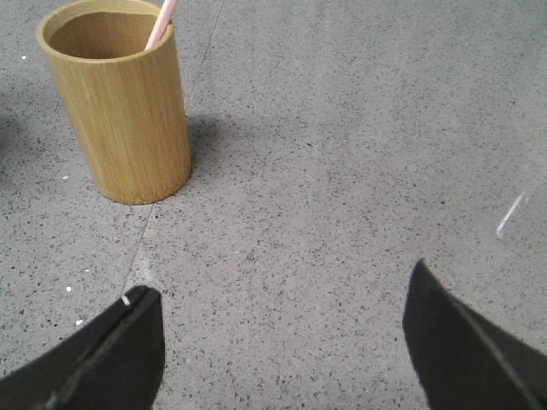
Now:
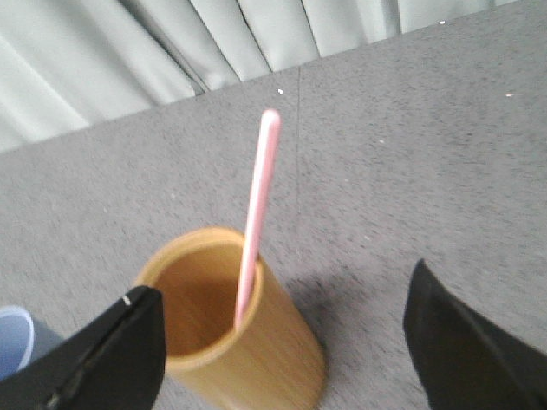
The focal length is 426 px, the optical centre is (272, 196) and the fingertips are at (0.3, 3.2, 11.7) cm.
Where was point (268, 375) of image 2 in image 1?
[150, 123]
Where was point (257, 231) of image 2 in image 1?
[172, 3]
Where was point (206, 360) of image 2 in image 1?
[107, 61]
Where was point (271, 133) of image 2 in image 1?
out of view
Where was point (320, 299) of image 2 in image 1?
[200, 131]
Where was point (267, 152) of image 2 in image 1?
out of view
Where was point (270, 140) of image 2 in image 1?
out of view
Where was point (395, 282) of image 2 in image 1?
[265, 132]
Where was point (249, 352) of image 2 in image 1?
[143, 83]
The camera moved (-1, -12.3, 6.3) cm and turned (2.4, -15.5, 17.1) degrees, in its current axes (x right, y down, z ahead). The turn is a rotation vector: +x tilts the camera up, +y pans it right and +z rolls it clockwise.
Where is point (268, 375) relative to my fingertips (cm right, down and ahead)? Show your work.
Same point in image 1: (150, 123)
Lens distortion: small
Corrected for the turn = (150, 123) rotated by (-2.4, 15.5, -17.1) degrees = (255, 164)
Shift in y = 164 − 375 = -211 px
Pixels from centre = 164 − 196 = -32 px
Depth = (focal length × move down − pixels from centre × move ahead) ÷ shift = (426 × (-12.3) − (-32) × 6.3) ÷ (-211) = (-5239.8 − (-201.6)) ÷ (-211) = -5038.2 ÷ (-211) = 23.9 cm
Right of the camera = (x − centre x) × depth ÷ focal length = (268 − 272) × 23.9 ÷ 426 = -0.2 cm
Down from the camera = (y − centre y) × depth ÷ focal length = (375 − 196) × 23.9 ÷ 426 = 10.0 cm
Offset = (right, down, depth) − fingertips = (-0.2, 10.0, 23.9) − (0.3, 3.2, 11.7) = (-0.5, 6.8, 12.2) cm
If I closed now, would that point be between the fingertips? no
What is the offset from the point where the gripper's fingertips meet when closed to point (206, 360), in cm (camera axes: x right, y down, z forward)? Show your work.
Same point in image 1: (107, 61)
Lens distortion: small
Corrected for the turn = (107, 61) rotated by (-2.4, 15.5, -17.1) degrees = (203, 123)
Shift in y = 123 − 360 = -237 px
Pixels from centre = 123 − 196 = -73 px
Depth = (focal length × move down − pixels from centre × move ahead) ÷ shift = (426 × (-12.3) − (-73) × 6.3) ÷ (-237) = (-5239.8 − (-459.9)) ÷ (-237) = -4779.9 ÷ (-237) = 20.2 cm
Right of the camera = (x − centre x) × depth ÷ focal length = (206 − 272) × 20.2 ÷ 426 = -3.1 cm
Down from the camera = (y − centre y) × depth ÷ focal length = (360 − 196) × 20.2 ÷ 426 = 7.8 cm
Offset = (right, down, depth) − fingertips = (-3.1, 7.8, 20.2) − (0.3, 3.2, 11.7) = (-3.4, 4.6, 8.5) cm
If I closed now, would that point be between the fingertips? no
